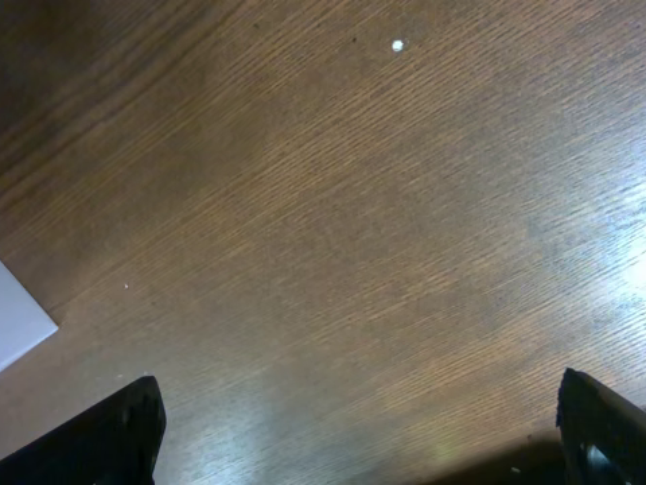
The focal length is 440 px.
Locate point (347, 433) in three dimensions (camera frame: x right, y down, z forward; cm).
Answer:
(1.7, 12.8, 29.3)

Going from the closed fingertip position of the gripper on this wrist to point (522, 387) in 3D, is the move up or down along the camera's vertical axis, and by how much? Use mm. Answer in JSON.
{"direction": "down", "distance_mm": 53}

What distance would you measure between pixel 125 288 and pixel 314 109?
17.0cm

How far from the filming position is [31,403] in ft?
1.11

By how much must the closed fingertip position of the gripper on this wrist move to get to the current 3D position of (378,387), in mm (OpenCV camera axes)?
(31, 58, 182)

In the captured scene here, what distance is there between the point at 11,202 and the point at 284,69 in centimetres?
20.0

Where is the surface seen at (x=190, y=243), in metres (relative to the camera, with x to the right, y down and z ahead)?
(-0.081, 0.000, 0.271)

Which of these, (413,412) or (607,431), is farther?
(413,412)

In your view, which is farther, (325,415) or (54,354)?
(54,354)

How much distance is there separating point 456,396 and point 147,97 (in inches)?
10.04

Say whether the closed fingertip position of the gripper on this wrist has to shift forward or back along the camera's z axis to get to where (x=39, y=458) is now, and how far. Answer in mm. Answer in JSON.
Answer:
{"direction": "back", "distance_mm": 31}

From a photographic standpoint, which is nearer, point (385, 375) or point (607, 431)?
point (607, 431)

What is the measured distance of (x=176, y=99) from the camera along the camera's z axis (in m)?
0.25

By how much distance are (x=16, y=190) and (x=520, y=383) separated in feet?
1.10

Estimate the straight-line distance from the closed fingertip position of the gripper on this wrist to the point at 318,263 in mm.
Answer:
166

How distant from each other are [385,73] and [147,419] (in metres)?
0.19

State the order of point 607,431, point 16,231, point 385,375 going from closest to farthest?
point 607,431 < point 385,375 < point 16,231

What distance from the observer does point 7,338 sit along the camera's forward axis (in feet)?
0.91

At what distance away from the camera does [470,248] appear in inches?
9.41

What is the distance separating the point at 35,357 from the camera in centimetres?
32.4

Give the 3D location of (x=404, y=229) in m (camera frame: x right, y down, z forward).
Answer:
(0.046, -0.007, 0.243)

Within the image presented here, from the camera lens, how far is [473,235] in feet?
0.78

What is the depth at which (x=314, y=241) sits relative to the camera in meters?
0.26

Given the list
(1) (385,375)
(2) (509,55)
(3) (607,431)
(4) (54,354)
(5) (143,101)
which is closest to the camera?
(3) (607,431)

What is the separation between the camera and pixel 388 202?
24.0cm

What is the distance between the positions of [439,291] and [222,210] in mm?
135

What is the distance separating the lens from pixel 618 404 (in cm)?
7.3
